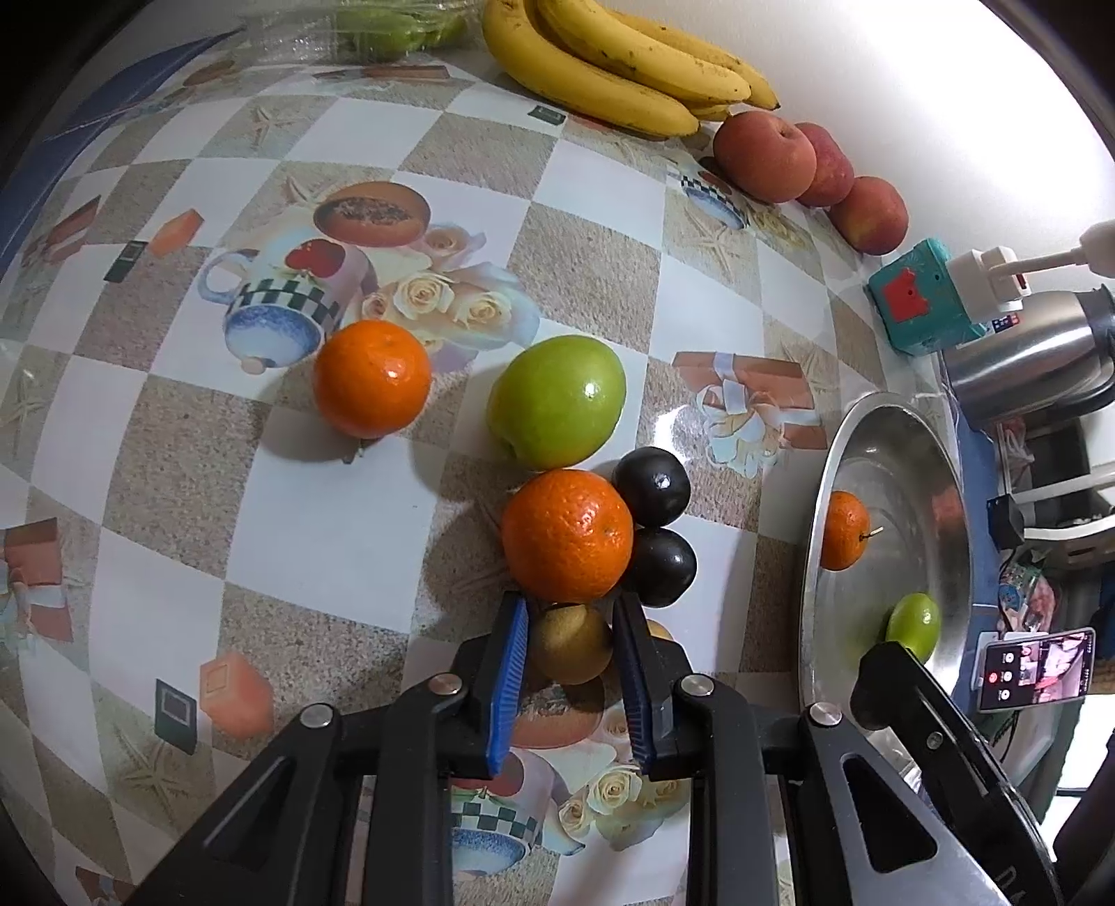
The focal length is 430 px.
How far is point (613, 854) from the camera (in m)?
0.13
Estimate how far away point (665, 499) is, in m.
0.14
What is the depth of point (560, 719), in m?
0.14
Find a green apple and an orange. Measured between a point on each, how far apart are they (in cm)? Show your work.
Green apple: pixel (555, 400), depth ≈ 11.8 cm
Orange: pixel (567, 535), depth ≈ 11.3 cm
Offset across the image ≈ 3.7 cm
Depth offset = 11.8 - 11.3 = 0.5 cm
Distance = √(offset across the image² + depth offset²) = √(3.7² + 0.5²) = 3.7 cm
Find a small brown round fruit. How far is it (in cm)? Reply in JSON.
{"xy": [569, 645], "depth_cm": 11.8}
